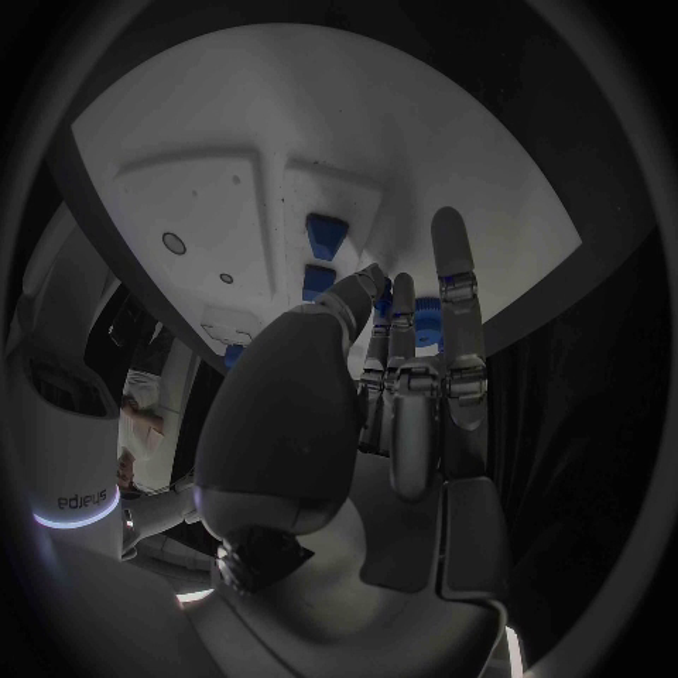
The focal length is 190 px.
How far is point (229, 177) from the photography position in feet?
0.257

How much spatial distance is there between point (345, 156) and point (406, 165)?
3.1cm

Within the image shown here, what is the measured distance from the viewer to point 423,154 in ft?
0.240

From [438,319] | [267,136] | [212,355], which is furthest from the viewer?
[212,355]

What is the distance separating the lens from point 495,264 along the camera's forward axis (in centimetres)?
11.9

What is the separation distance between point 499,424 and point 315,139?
46.97 inches

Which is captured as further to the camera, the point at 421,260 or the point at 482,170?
the point at 421,260

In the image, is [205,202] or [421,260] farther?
[421,260]

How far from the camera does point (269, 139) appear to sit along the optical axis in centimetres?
7.2

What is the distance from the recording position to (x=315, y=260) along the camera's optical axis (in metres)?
0.129

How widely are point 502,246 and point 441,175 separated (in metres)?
0.070

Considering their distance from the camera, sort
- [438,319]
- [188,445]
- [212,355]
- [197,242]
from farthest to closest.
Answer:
[188,445], [212,355], [438,319], [197,242]

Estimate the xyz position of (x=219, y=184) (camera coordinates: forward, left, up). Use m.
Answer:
(0.081, 0.068, 0.069)

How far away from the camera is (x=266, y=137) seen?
0.233 feet

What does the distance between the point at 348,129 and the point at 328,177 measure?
0.021 meters

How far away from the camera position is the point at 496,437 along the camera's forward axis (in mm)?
787

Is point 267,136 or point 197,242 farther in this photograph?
point 197,242

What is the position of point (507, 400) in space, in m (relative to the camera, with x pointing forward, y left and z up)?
(0.774, -0.876, -0.259)

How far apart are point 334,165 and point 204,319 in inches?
8.32

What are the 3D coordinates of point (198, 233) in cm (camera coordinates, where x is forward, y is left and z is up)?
(10.8, 10.3, 6.1)

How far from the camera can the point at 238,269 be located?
5.47 inches

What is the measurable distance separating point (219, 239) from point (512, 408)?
1.218 meters

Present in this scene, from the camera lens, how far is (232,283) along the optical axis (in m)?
0.155
